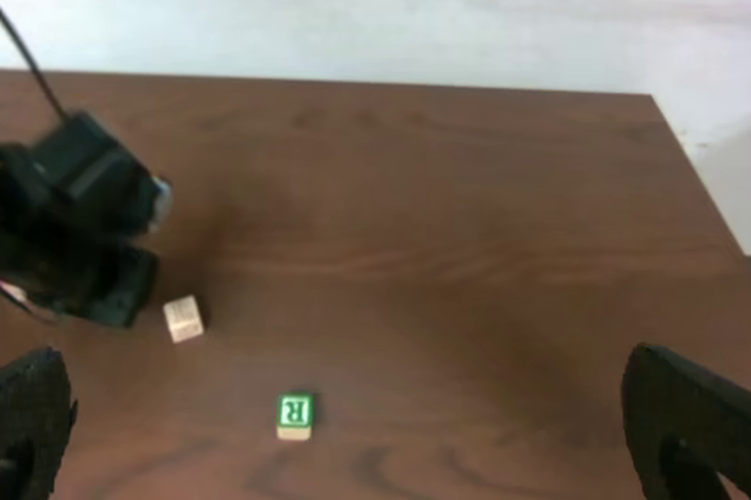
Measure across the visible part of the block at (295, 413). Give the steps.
Real size ≈ 3.9 cm
Opposite edges: (295, 393), (295, 439)
Size in the image = 439 − 393 = 46 px
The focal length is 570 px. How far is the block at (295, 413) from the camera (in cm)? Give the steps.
Distance = focal length × real size ÷ size in the image = 570 × 3.9 ÷ 46 = 48.3 cm
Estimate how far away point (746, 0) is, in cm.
78.4
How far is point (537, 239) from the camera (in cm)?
68.9
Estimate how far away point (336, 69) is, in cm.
87.1
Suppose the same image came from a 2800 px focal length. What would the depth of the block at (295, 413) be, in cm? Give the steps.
Distance = focal length × real size ÷ size in the image = 2800 × 3.9 ÷ 46 = 237.4 cm
